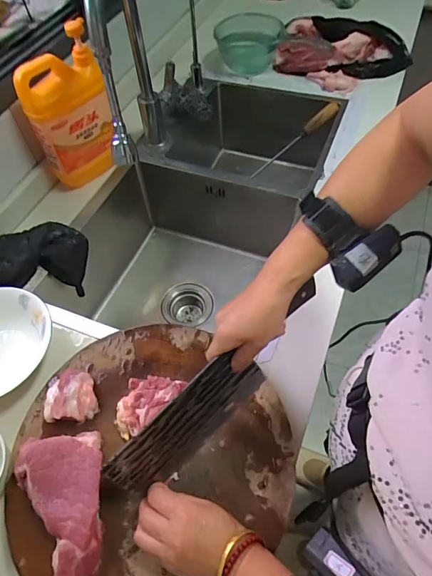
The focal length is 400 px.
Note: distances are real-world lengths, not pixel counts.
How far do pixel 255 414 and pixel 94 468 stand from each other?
7.63 inches

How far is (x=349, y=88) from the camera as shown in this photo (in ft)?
3.154

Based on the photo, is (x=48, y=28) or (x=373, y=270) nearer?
(x=373, y=270)

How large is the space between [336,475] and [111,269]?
0.874 meters

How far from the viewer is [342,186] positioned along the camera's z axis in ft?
1.289

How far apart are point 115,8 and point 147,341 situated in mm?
592

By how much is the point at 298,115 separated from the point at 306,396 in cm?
77.5

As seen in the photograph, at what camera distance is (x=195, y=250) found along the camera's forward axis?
0.948 m

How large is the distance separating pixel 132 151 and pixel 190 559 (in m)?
0.522

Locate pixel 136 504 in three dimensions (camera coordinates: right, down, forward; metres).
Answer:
(-0.089, 0.241, 0.444)

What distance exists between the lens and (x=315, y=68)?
3.285ft

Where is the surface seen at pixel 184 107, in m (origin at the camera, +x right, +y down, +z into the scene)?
(-0.071, -0.406, 0.895)

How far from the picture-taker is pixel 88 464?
44.2cm

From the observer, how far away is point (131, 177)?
2.965ft

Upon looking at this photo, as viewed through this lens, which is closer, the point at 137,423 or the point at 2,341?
the point at 137,423

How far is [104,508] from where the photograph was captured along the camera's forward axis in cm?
43.3

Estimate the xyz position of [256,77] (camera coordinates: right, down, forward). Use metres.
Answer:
(0.104, -0.543, 1.026)

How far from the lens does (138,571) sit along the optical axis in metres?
0.409

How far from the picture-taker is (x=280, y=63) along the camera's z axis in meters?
1.012

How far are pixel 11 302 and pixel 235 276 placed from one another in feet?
1.597

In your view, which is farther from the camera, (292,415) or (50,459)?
(292,415)

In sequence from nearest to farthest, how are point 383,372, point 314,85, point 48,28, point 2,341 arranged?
point 383,372 → point 2,341 → point 48,28 → point 314,85

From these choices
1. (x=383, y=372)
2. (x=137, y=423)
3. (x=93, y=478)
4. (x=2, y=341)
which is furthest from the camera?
(x=2, y=341)
